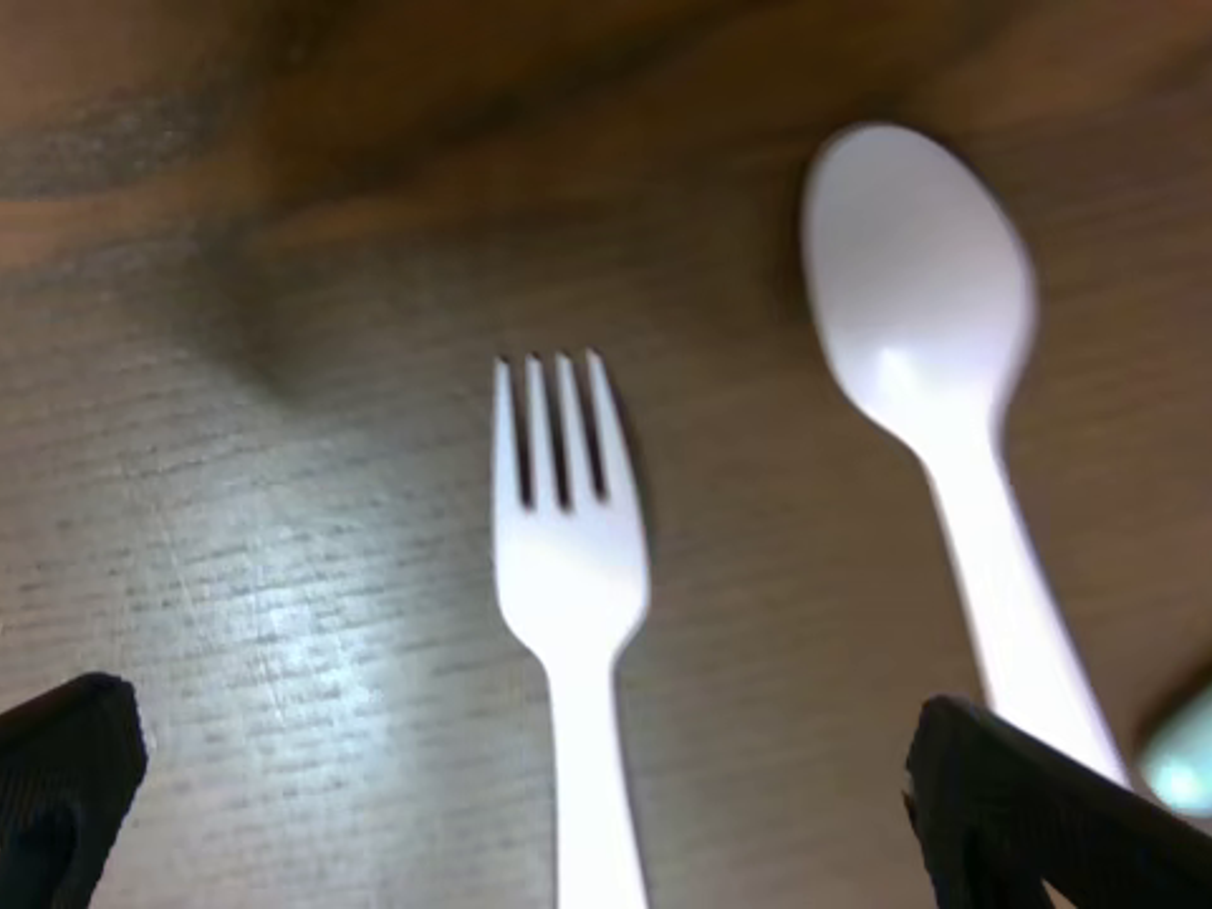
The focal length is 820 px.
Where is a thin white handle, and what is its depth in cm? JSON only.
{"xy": [1039, 693], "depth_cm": 16.2}
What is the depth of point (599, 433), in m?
0.141
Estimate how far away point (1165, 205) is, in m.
0.136
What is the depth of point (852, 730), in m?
0.164
